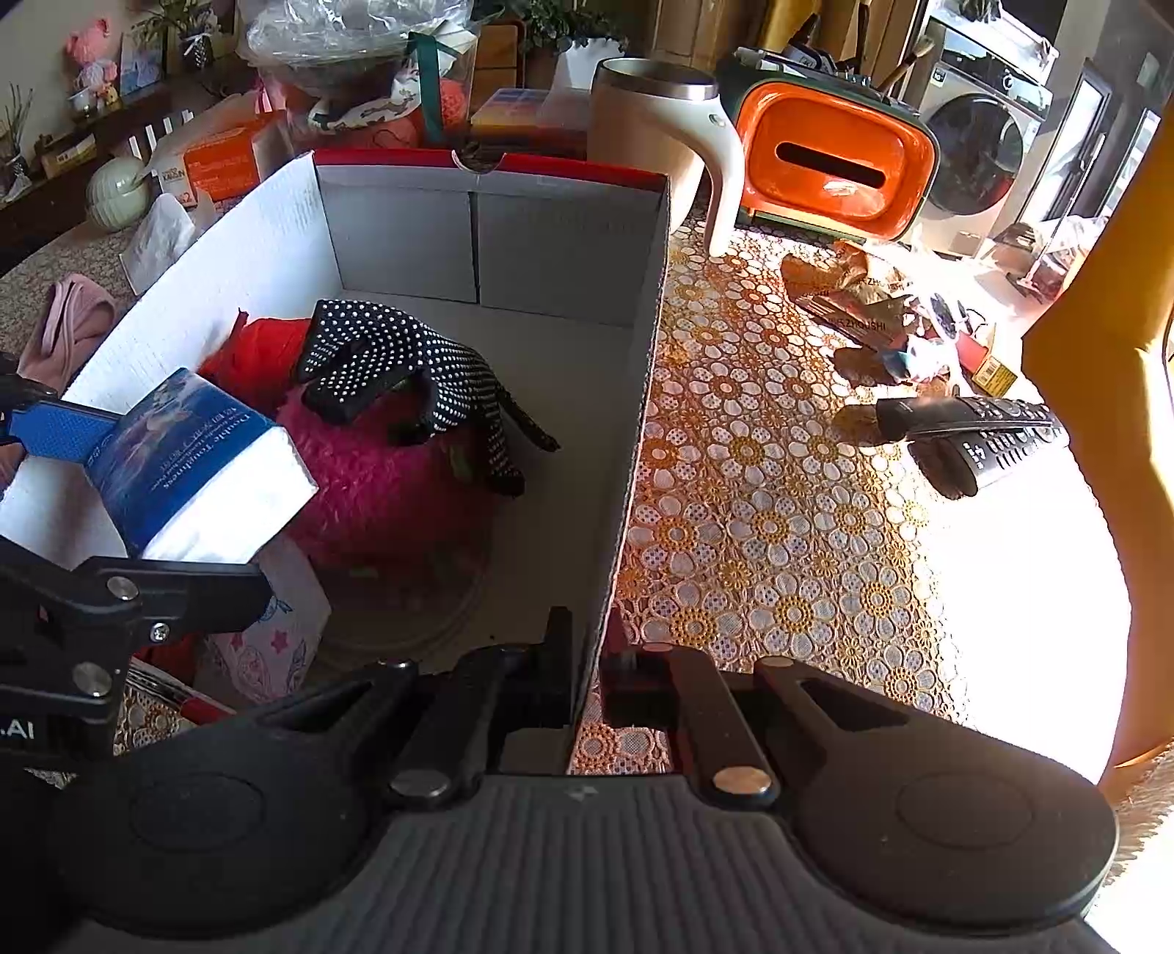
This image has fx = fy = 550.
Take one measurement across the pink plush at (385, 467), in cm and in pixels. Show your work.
Real span ≈ 5.6 cm
Edges: (385, 567), (386, 395)
Apparent span = √((386 - 385)² + (567 - 395)²) = 172 px
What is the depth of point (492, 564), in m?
0.227
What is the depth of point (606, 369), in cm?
29.1
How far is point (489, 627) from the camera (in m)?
0.212
